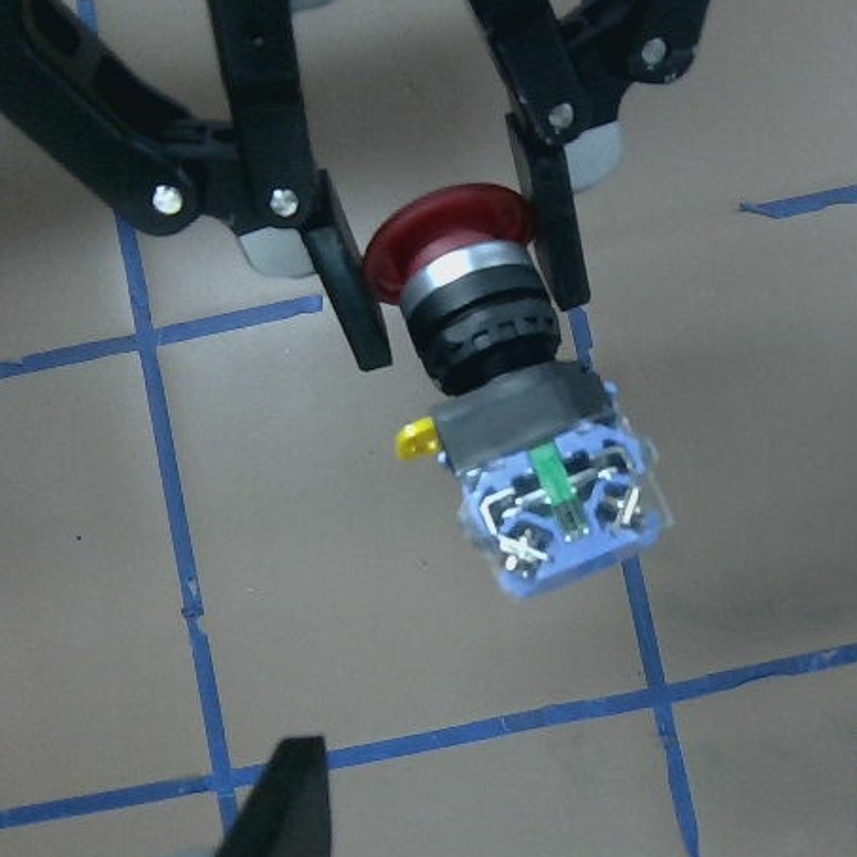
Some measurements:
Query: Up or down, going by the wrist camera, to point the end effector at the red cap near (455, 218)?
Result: up
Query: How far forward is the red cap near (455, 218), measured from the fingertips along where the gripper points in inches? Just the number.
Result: 1.5
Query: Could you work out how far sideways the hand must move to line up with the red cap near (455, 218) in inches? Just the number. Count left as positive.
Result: +1.0
